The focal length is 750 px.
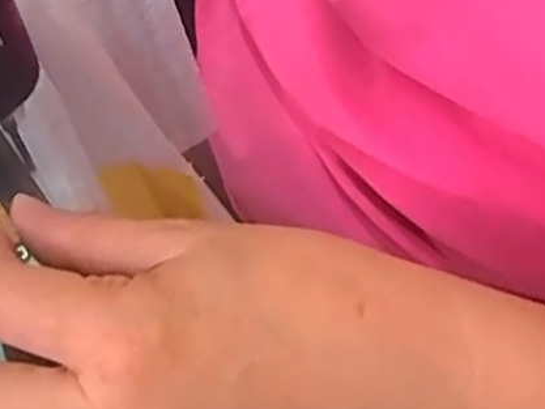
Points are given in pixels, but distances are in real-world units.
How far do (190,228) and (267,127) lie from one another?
135 mm

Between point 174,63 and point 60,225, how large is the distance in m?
0.10

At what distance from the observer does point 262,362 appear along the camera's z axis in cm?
18.6

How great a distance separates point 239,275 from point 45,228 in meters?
0.07

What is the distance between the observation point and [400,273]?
20.7 centimetres

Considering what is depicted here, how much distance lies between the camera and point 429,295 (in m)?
0.21

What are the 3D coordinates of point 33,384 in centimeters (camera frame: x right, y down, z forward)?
(-6.0, 4.6, 18.7)

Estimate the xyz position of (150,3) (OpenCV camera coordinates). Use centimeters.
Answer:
(-4.9, -8.2, 29.6)

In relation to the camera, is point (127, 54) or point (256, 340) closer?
point (256, 340)

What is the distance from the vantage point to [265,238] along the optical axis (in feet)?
0.68

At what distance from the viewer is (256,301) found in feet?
0.62

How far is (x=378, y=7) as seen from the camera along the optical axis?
238 mm

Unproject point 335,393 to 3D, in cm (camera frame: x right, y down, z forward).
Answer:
(1.4, 4.5, 19.1)

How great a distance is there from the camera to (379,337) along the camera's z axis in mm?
194

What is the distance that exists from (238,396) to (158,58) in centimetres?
15.9

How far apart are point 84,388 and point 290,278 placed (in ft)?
0.19

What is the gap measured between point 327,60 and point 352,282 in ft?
0.40

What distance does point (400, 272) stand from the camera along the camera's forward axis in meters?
0.21

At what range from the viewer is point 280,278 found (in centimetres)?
19.4
